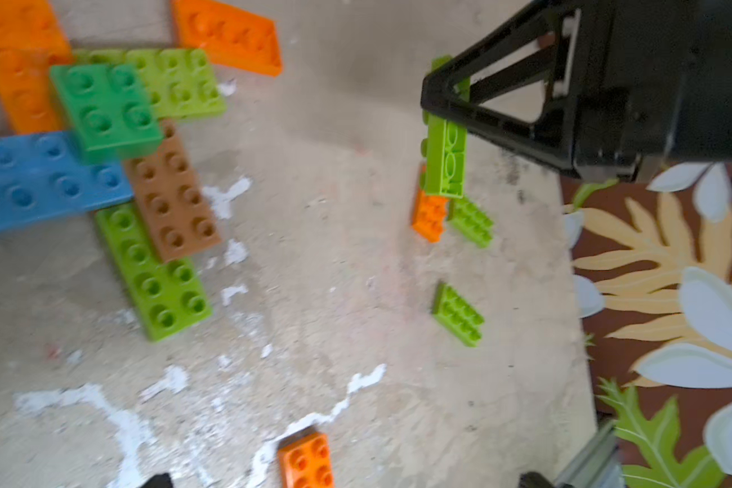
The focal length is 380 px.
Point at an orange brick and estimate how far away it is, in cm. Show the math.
Pixel: (236, 35)
Endpoints: (174, 17), (280, 54)
Apparent span = sqrt((280 - 174)**2 + (54 - 17)**2) = 112 px
Physical span ~ 6.5 cm
Distance from the camera = focal length * physical span / apparent span = 380 * 6.5 / 112 = 22.1 cm
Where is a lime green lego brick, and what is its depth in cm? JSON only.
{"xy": [165, 289], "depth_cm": 18.8}
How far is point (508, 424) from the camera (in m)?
0.409
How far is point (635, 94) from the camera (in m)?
0.129
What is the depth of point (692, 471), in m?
0.547
